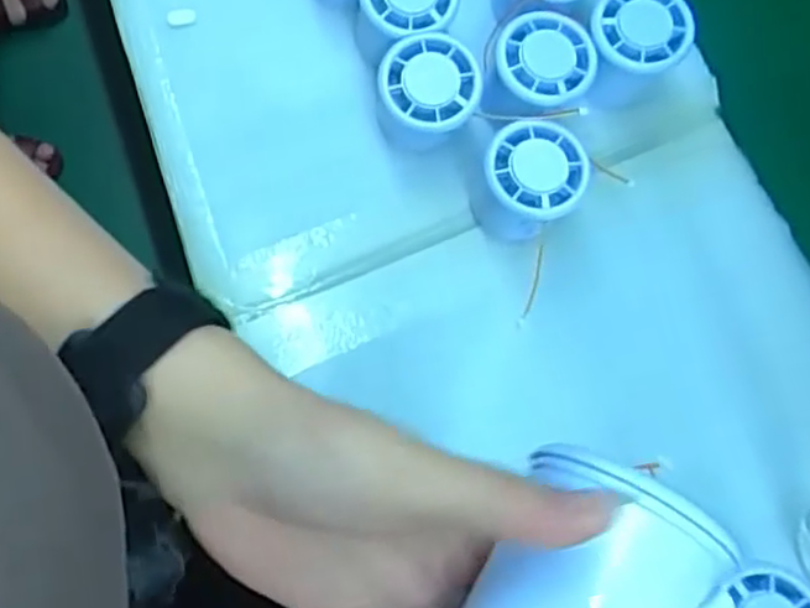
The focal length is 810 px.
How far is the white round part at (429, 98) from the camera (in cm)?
46.8
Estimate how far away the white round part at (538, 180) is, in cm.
46.1
